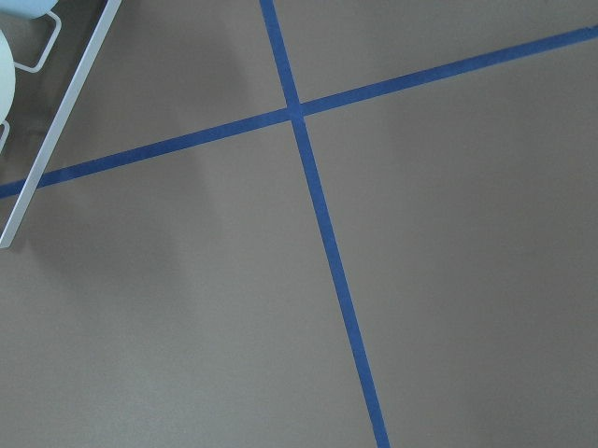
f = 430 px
- distance from camera to pixel (325, 142), in centimeters? Roughly is fine.
- Approx. 33 cm
- what's the real distance pixel (314, 206) to pixel (495, 311)
(in centimeters) Roughly is fine.
- Approx. 16 cm
- So how far away from us is pixel (132, 179) in this picture, in centimeters? Roughly is fine.
- Approx. 34 cm
- What distance separates pixel (360, 316) from the camera, in centimeters? Roughly is fine.
- Approx. 34 cm
